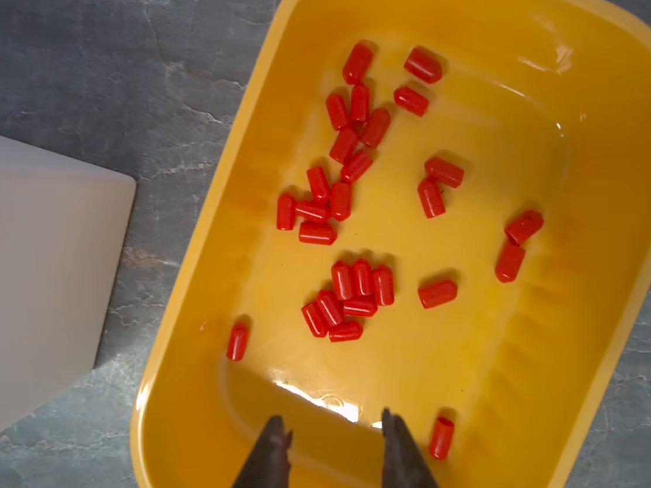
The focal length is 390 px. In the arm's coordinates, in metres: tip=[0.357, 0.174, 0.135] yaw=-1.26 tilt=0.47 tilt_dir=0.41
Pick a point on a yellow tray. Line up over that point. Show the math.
Yellow tray: at (647, 60)
Where the gripper would land: (343, 322)
Gap right in the picture ~ 0.115 m
Gap up in the picture ~ 0.107 m
Picture right, in the arm's axes = (cos(yaw), sin(yaw)) = (cos(-1.26), sin(-1.26)) = (0.306, -0.952)
Picture up, in the arm's axes = (-sin(yaw), cos(yaw)) = (0.952, 0.306)
Move = gap right * picture right + gap up * picture up = 0.115 * (0.306, -0.952) + 0.107 * (0.952, 0.306) = (0.137, -0.077) m
Goal = tip + move = (0.357, 0.174) + (0.137, -0.077) = (0.494, 0.097) m
Length of the move = sqrt(0.137**2 + (-0.077)**2) = 0.157 m
Lined up before moving (within 0.02 m)? 0.157 >= 0.02, so no
